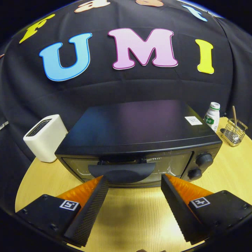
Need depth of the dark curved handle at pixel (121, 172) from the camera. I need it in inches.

Approximately 5.8 in.

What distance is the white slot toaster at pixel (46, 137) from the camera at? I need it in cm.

Estimated at 39.1 cm.

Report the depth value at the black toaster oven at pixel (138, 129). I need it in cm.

Around 20.7 cm.

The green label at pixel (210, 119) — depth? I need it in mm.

Approximately 330 mm.

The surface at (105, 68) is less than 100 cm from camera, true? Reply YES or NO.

YES

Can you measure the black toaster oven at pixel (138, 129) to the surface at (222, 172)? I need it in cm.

Roughly 32.1 cm in a straight line.

